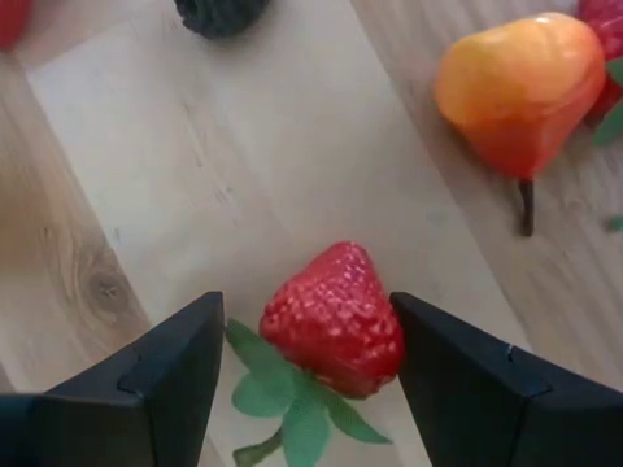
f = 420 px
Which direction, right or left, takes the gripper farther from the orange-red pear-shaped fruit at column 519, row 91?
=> Left
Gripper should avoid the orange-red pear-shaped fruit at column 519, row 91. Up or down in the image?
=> Down
